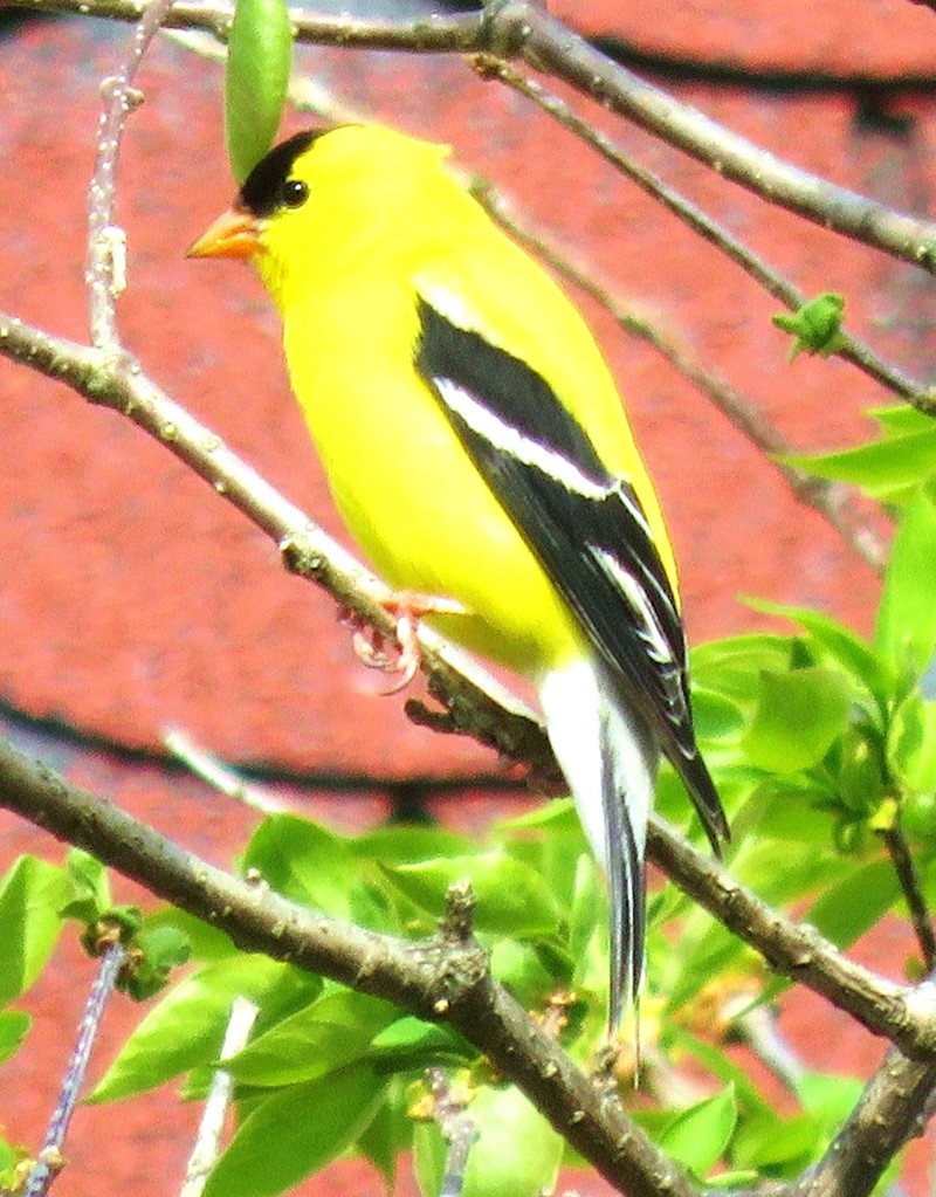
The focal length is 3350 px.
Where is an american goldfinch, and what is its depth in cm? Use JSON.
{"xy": [483, 462], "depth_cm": 41.1}
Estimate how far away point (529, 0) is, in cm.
34.9
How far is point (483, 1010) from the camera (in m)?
0.299
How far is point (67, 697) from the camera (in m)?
0.478
